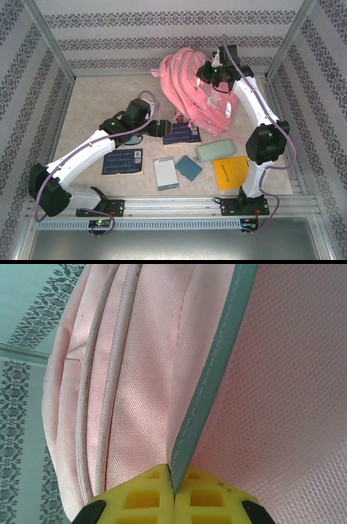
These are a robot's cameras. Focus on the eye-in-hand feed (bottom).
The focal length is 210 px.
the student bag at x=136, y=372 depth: 12.3 cm
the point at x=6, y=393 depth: 64.2 cm
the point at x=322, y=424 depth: 10.8 cm
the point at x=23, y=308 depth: 45.9 cm
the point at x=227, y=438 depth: 11.0 cm
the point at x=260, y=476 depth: 10.8 cm
